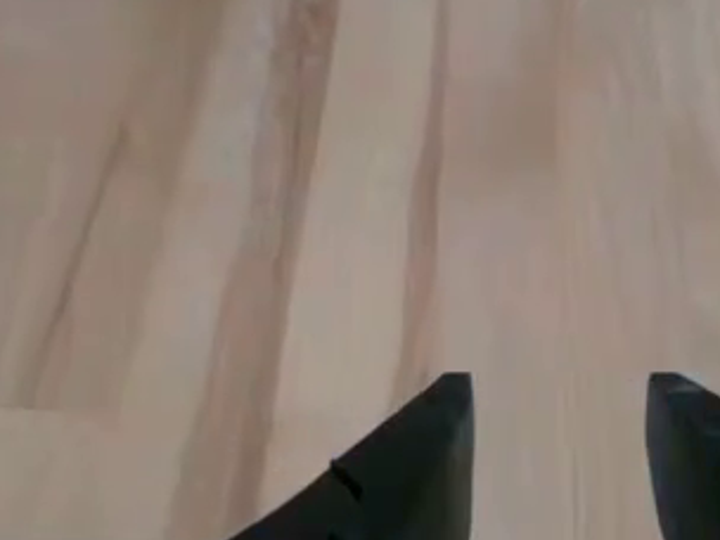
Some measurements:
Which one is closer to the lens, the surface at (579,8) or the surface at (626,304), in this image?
The surface at (626,304), it seems.
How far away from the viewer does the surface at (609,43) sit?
0.321 meters.
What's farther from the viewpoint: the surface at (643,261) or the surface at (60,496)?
It's the surface at (643,261).
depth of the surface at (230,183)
I'd say 0.284 meters.
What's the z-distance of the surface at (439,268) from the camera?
I'd say 0.266 meters.
